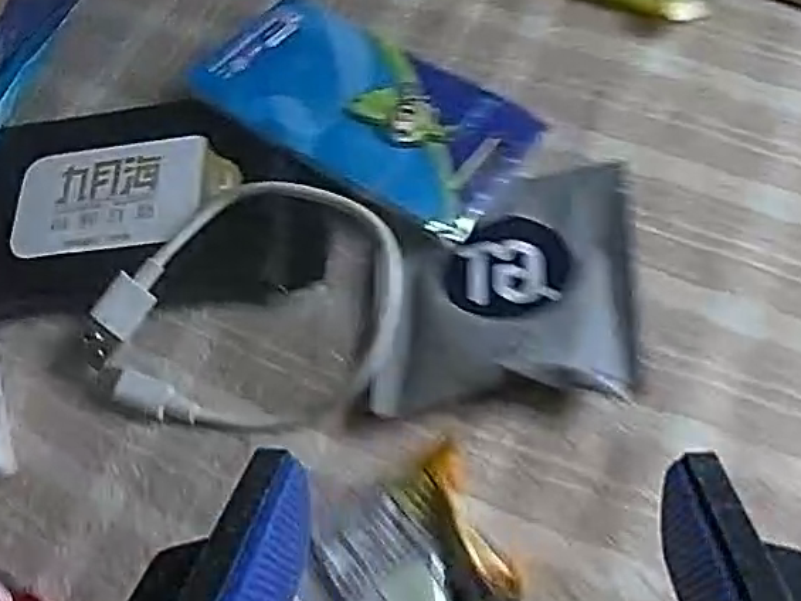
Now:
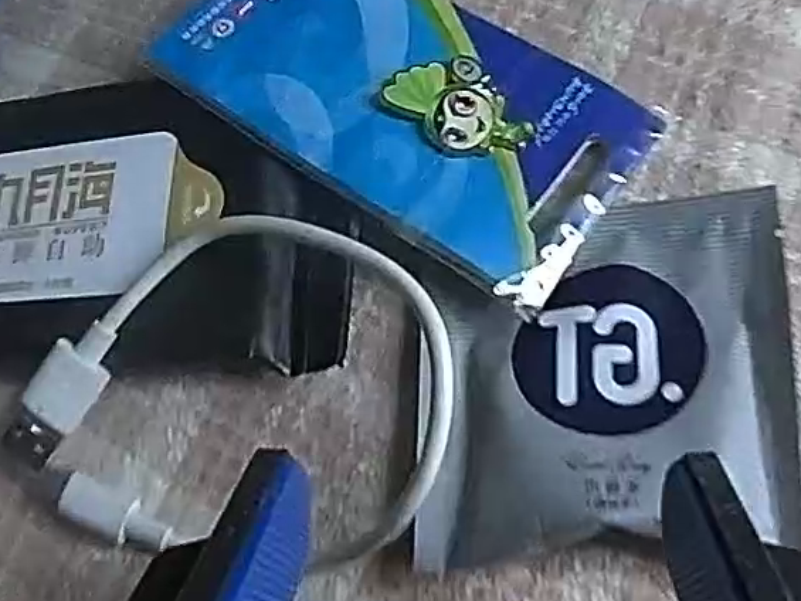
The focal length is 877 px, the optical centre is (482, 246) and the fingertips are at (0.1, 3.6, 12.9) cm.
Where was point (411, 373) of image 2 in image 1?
[371, 289]
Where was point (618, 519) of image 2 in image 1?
[513, 365]
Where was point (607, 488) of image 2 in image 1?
[506, 350]
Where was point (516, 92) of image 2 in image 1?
[446, 105]
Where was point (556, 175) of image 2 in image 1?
[472, 158]
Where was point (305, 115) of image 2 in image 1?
[298, 122]
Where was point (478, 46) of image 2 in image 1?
[420, 76]
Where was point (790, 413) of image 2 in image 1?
[635, 309]
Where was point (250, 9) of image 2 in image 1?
[257, 53]
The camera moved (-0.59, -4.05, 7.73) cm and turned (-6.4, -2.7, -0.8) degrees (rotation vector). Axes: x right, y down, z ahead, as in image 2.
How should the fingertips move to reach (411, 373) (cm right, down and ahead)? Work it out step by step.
Match in image 1: (371, 289)
Lens distortion: small
Corrected for the turn = (371, 289) rotated by (6.4, 2.7, 0.8) degrees = (413, 190)
Disparity in y = 190 - 373 = -183 px
Pixels from centre = 190 - 246 = -56 px
Depth = (focal length * move down - pixels from centre * move ahead) / disparity = (877 * (-4.05) - (-56) * 7.73) / (-183) = (-3551.85 - (-432.88)) / (-183) = -3118.97 / (-183) = 17.0 cm
Right of the camera = (x - centre x) * depth / focal length = (411 - 482) * 17.0 / 877 = -1.4 cm
Down from the camera = (y - centre y) * depth / focal length = (373 - 246) * 17.0 / 877 = 2.5 cm
Offset = (right, down, depth) - fingertips = (-1.4, 2.5, 17.0) - (0.1, 3.6, 12.9) = (-1.5, -1.1, 4.1) cm
Is that point where the fingertips would close? no
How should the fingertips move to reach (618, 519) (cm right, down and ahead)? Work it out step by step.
Match in image 1: (513, 365)
Lens distortion: small
Corrected for the turn = (513, 365) rotated by (6.4, 2.7, 0.8) degrees = (553, 267)
Disparity in y = 267 - 519 = -252 px
Pixels from centre = 267 - 246 = 21 px
Depth = (focal length * move down - pixels from centre * move ahead) / disparity = (877 * (-4.05) - 21 * 7.73) / (-252) = (-3551.85 - 162.33) / (-252) = -3714.18 / (-252) = 14.7 cm
Right of the camera: about 2.4 cm
Down from the camera: about 4.8 cm
Offset = (right, down, depth) - fingertips = (2.4, 4.8, 14.7) - (0.1, 3.6, 12.9) = (2.3, 1.2, 1.8) cm
Is that point where the fingertips would close? maybe
